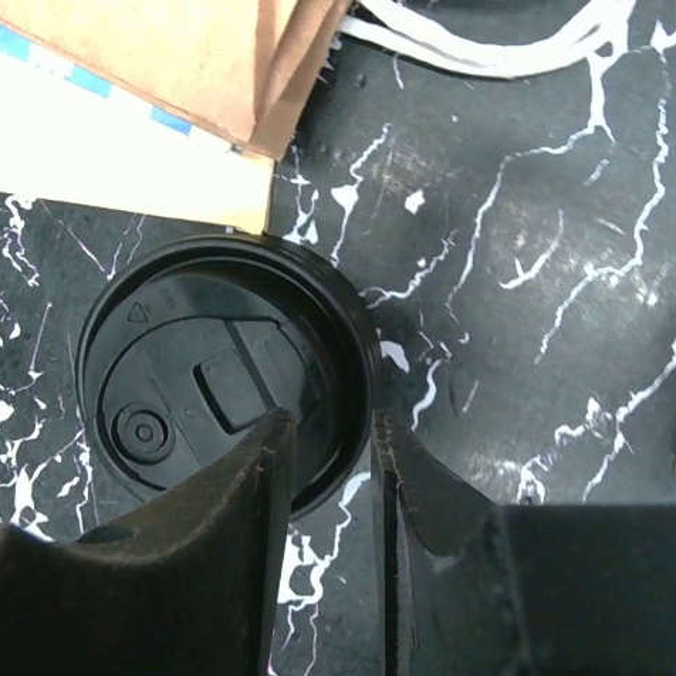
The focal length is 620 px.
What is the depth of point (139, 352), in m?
0.17
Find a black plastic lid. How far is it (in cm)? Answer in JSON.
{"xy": [227, 337], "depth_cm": 16.2}
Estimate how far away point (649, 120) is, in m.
0.17
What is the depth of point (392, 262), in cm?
19.0
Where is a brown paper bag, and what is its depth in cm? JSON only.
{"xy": [219, 60], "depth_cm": 12.6}
